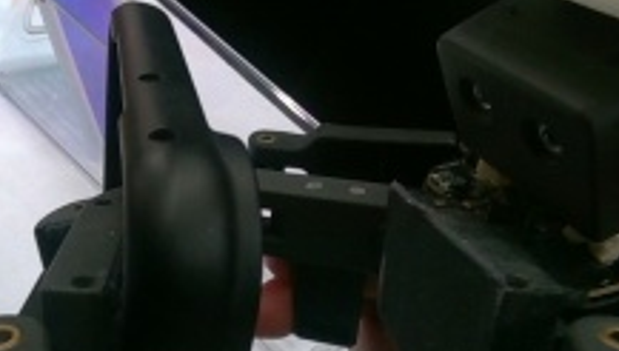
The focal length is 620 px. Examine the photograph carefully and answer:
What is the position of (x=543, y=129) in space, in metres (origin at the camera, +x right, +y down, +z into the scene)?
(0.043, -0.008, 0.125)

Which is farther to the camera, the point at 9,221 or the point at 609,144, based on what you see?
the point at 9,221

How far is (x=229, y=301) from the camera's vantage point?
7.3cm

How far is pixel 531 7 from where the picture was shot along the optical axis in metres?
0.136

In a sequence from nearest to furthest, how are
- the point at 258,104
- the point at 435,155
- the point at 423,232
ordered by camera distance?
the point at 423,232, the point at 435,155, the point at 258,104

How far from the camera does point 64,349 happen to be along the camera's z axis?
0.247ft

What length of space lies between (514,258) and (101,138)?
0.306 metres

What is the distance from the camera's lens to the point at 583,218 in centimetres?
12.3

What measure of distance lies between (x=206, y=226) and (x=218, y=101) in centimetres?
41.2

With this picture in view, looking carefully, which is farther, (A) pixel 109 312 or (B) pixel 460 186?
(B) pixel 460 186

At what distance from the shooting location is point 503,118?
5.30 inches

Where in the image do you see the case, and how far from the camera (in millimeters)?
[178, 241], 71 millimeters

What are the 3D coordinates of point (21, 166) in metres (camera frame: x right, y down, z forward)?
(-0.153, -0.005, 0.312)

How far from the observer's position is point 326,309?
0.159 m

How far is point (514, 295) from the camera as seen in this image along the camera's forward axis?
0.077 m

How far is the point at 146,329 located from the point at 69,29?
0.283 meters

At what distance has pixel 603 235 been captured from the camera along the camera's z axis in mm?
122
